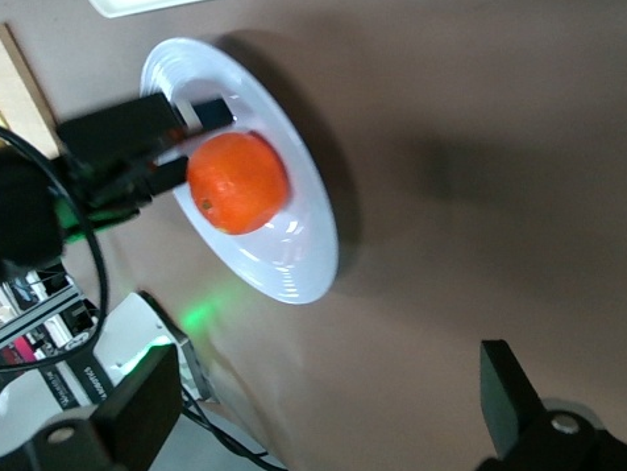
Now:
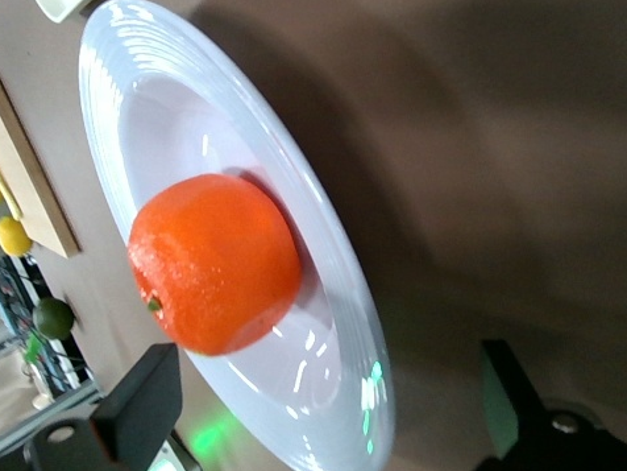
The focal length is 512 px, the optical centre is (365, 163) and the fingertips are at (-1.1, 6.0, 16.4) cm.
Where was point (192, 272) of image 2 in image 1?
[230, 187]
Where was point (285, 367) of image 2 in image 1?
[272, 244]
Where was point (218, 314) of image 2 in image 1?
[243, 210]
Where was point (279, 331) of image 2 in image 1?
[270, 224]
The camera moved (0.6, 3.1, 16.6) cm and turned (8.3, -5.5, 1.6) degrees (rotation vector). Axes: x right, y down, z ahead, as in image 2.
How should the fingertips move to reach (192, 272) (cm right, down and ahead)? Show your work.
Same point in image 1: (230, 187)
Lens distortion: small
Without the rotation = (230, 187) rotated by (-8.3, 5.5, -1.6) degrees = (281, 264)
Parallax in x = 281 − 192 = 89 px
Pixels from centre = 281 − 365 = -84 px
Depth = (focal length × move right − pixels from centre × move ahead) / parallax = (512 × 0.6 − (-84) × 16.6) / 89 = (307.2 − (-1394.4)) / 89 = 1701.6 / 89 = 19.1 cm
Right of the camera = (x − centre x) × depth / focal length = (192 − 365) × 19.1 / 512 = -6.5 cm
Down from the camera = (y − centre y) × depth / focal length = (272 − 163) × 19.1 / 512 = 4.1 cm
From the fingertips = (right, down, depth) − fingertips = (-6.5, 4.1, 19.1) − (-1.1, 6.0, 16.4) = (-5.4, -1.9, 2.7) cm
Between the fingers? no
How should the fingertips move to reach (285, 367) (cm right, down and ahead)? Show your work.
Same point in image 1: (272, 244)
Lens distortion: small
Without the rotation = (272, 244) rotated by (-8.3, 5.5, -1.6) degrees = (323, 323)
Parallax in y = 323 − 367 = -44 px
Pixels from centre = 323 − 163 = 160 px
Depth = (focal length × move down − pixels from centre × move ahead) / parallax = (512 × 3.1 − 160 × 16.6) / (-44) = (1587.2 − 2656) / (-44) = -1068.8 / (-44) = 24.3 cm
Right of the camera = (x − centre x) × depth / focal length = (285 − 365) × 24.3 / 512 = -3.8 cm
Down from the camera = (y − centre y) × depth / focal length = (367 − 163) × 24.3 / 512 = 9.7 cm
From the fingertips = (right, down, depth) − fingertips = (-3.8, 9.7, 24.3) − (-1.1, 6.0, 16.4) = (-2.7, 3.7, 7.9) cm
Between the fingers? no
